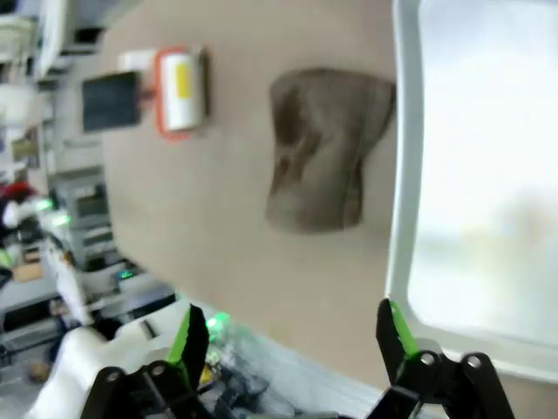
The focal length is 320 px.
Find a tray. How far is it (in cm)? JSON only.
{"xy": [473, 268], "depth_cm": 24.9}
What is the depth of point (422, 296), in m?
0.28
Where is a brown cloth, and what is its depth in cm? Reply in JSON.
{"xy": [332, 113], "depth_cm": 29.8}
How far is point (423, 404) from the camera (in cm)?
7.9
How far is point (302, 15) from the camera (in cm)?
30.4
